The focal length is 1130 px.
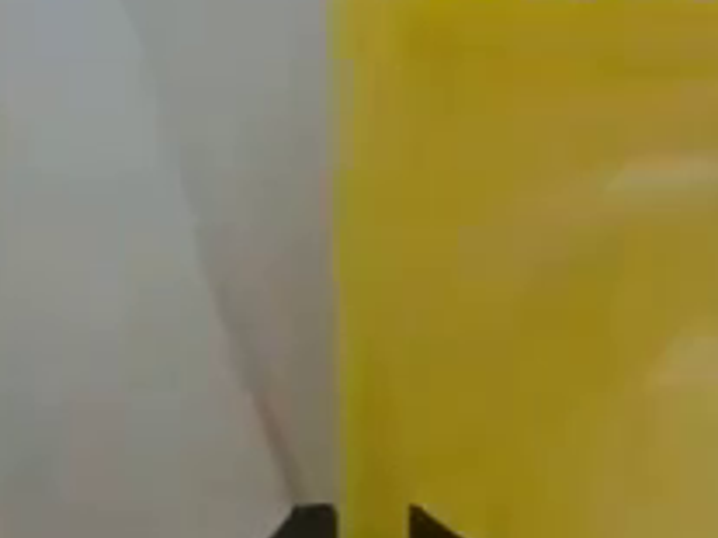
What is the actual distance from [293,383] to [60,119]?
48mm

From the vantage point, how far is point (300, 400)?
153mm

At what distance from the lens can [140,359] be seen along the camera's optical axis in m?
0.15

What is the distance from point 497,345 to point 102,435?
5.5 cm

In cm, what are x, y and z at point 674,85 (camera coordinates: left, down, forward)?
(-4.2, -2.5, 16.1)

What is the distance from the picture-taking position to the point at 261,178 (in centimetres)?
15.5

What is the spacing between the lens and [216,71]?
15.6cm

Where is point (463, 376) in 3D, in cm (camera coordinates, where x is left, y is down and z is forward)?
(-1.4, 1.5, 15.4)

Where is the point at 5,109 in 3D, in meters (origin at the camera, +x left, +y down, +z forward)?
(0.049, -0.022, 0.153)

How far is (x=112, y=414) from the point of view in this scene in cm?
15.0

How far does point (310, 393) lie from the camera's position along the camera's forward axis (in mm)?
153

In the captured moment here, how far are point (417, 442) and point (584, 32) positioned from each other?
6.0 centimetres

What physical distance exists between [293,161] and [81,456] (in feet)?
0.16

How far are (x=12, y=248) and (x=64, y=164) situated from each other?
0.01m

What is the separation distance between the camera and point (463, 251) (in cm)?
15.6

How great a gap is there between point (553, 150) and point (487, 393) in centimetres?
3.4

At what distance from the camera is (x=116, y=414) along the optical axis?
0.15 meters

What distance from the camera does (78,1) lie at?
0.508ft
